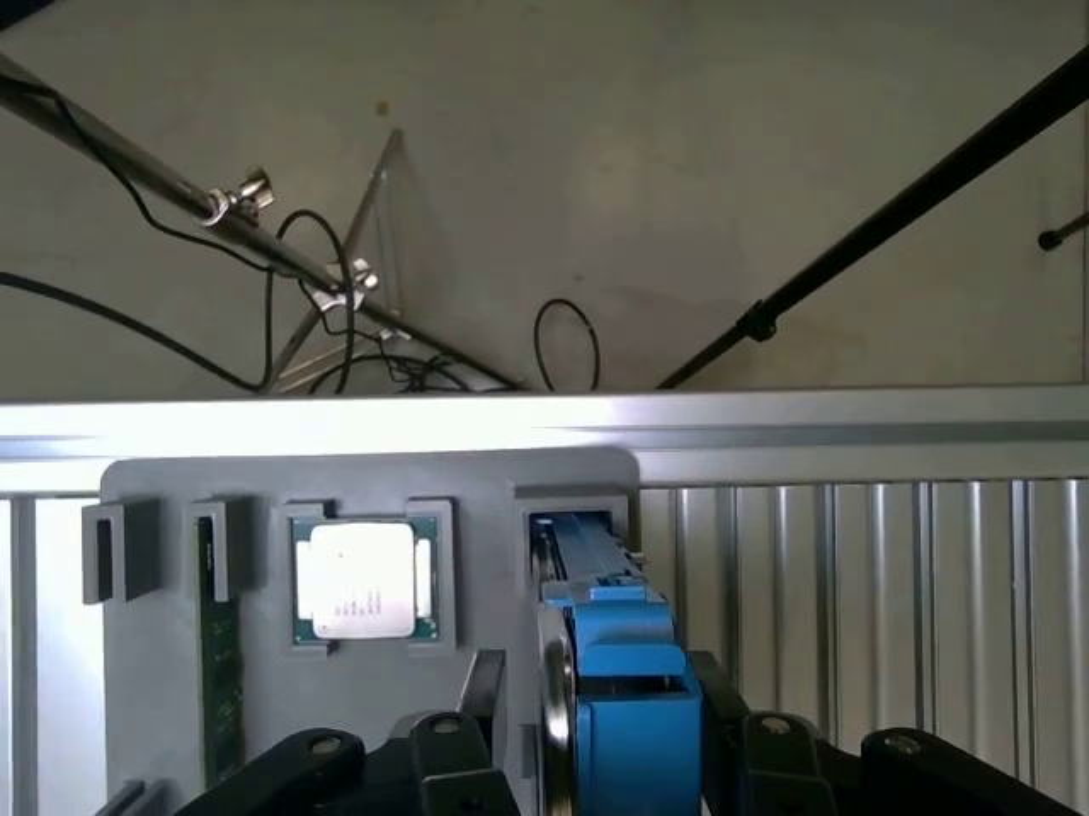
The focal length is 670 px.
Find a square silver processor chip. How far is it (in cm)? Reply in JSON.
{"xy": [358, 565], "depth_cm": 24.4}
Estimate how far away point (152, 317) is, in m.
1.084
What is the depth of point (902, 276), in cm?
111.3
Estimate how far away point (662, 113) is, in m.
1.118
